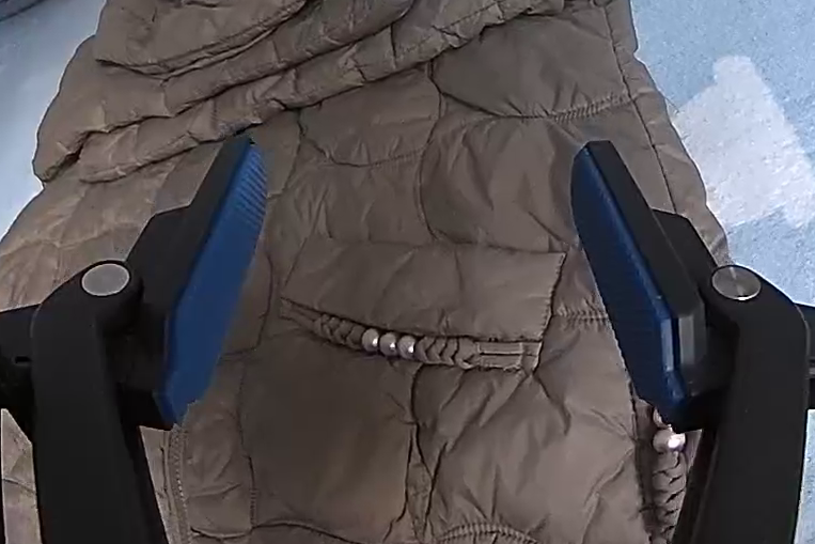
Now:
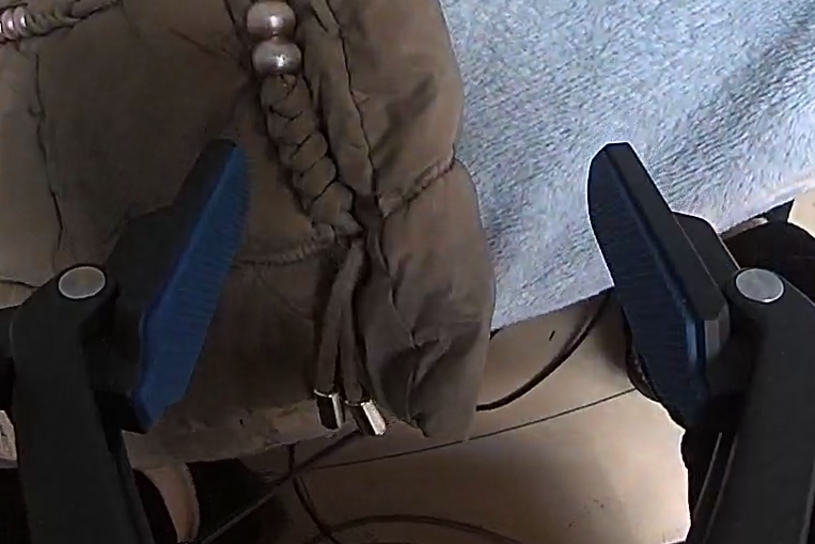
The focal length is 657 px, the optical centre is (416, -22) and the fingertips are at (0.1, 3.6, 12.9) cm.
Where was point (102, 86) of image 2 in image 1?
[500, 425]
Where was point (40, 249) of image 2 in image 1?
[376, 511]
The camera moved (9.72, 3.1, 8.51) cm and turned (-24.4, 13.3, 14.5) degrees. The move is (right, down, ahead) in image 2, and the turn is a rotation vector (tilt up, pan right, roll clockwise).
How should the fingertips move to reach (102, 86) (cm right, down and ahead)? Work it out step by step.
In image 1: (500, 425)
Lens distortion: too large to triangulate
Depth ≈ 17.2 cm
Right of the camera ≈ -9.1 cm
Down from the camera ≈ 3.1 cm
Offset = (right, down, depth) - fingertips = (-9.1, 3.1, 17.2) - (0.1, 3.6, 12.9) = (-9.2, -0.5, 4.3) cm
Between the fingers? no
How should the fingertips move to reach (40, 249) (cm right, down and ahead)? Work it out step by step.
In image 1: (376, 511)
Lens distortion: too large to triangulate
Depth ≈ 17.6 cm
Right of the camera ≈ -12.3 cm
Down from the camera ≈ 8.9 cm
Offset = (right, down, depth) - fingertips = (-12.3, 8.9, 17.6) - (0.1, 3.6, 12.9) = (-12.4, 5.3, 4.7) cm
Between the fingers? no
